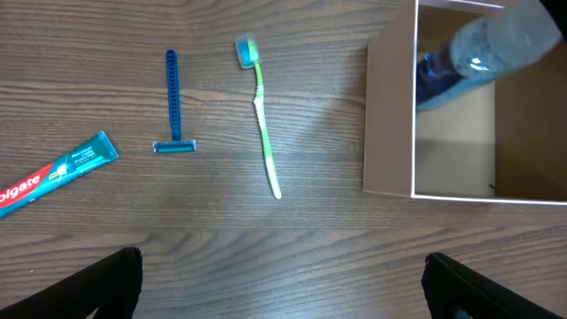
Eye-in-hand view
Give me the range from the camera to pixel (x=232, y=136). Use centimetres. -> 32.8 cm
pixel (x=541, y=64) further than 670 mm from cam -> No
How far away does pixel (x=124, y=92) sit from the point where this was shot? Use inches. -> 12.4 in
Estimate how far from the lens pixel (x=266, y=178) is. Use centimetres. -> 33.1 cm
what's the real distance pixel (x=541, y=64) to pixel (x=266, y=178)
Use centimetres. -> 34.1 cm
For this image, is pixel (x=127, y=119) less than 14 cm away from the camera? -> No
